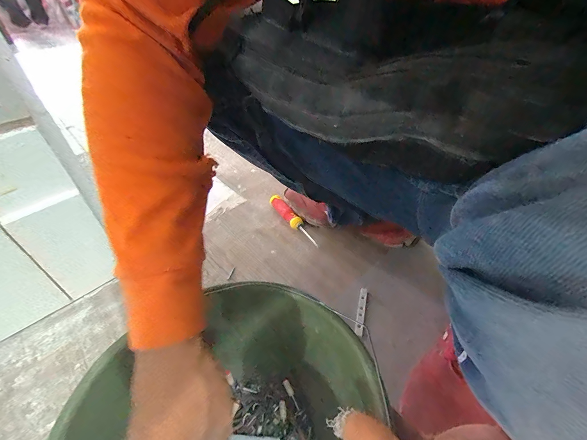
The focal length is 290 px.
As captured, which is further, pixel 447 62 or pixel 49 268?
pixel 49 268

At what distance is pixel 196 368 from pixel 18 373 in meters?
0.396

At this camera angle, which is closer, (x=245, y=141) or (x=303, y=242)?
(x=245, y=141)

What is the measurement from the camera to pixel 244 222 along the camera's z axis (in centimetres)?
63.6

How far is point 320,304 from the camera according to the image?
11.41 inches

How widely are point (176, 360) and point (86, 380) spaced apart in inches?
3.98

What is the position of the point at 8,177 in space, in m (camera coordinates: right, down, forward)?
(-0.361, -0.054, 0.370)

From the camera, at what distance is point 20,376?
0.409 metres

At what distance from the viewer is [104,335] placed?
45.5cm

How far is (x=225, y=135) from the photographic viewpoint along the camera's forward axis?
0.318 metres

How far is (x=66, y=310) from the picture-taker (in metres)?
0.484

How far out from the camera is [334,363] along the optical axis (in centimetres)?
29.3

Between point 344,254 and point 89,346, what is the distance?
0.438 meters

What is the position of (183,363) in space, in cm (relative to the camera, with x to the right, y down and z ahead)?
(-7.6, 9.9, 20.1)

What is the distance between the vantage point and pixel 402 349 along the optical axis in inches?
16.61

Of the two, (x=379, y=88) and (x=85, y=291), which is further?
(x=85, y=291)

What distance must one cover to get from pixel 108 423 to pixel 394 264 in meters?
0.450

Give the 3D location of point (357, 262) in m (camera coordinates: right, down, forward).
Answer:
(0.118, 0.078, 0.538)

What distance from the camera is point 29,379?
0.407 m

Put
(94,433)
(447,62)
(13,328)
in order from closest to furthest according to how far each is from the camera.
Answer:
(447,62) → (94,433) → (13,328)

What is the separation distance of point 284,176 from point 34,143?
0.322 m

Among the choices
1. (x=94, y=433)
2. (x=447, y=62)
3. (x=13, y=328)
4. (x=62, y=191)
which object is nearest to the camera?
(x=447, y=62)

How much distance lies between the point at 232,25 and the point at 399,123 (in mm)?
153
